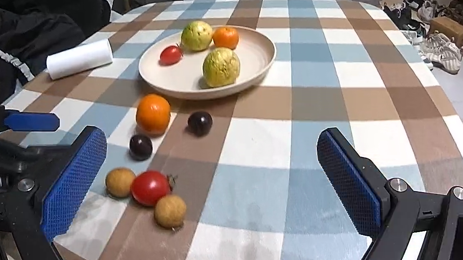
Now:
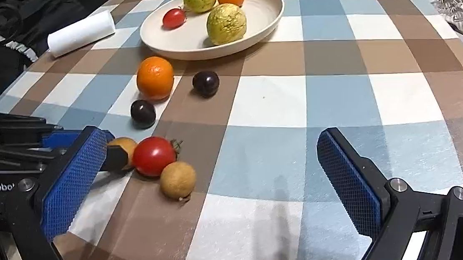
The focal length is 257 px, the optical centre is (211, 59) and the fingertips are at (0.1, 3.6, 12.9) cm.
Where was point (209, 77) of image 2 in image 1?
[203, 117]
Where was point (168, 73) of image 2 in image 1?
[166, 111]
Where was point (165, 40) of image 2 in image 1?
[162, 77]
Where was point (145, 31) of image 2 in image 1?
[144, 65]
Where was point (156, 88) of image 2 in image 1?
[154, 124]
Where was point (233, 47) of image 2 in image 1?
[227, 90]
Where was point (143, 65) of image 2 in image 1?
[143, 102]
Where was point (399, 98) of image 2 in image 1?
[377, 143]
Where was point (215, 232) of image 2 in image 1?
[205, 256]
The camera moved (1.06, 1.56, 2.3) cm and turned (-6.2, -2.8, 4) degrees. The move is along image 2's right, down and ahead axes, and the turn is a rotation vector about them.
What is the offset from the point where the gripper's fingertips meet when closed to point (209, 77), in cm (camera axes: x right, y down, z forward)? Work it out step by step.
Same point in image 1: (203, 117)
Lens distortion: too large to triangulate
Depth ≈ 25.2 cm
Right of the camera = (x − centre x) × depth / focal length = (209 − 211) × 25.2 / 257 = -0.2 cm
Down from the camera = (y − centre y) × depth / focal length = (77 − 59) × 25.2 / 257 = 1.8 cm
Offset = (right, down, depth) − fingertips = (-0.2, 1.8, 25.2) − (0.1, 3.6, 12.9) = (-0.3, -1.8, 12.3) cm
Is that point where the fingertips would close? no
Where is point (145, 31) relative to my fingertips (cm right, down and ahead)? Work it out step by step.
Same point in image 1: (144, 65)
Lens distortion: too large to triangulate
Depth ≈ 36.6 cm
Right of the camera ≈ -9.7 cm
Down from the camera ≈ -4.1 cm
Offset = (right, down, depth) − fingertips = (-9.7, -4.1, 36.6) − (0.1, 3.6, 12.9) = (-9.8, -7.7, 23.7) cm
Is that point where the fingertips would close? no
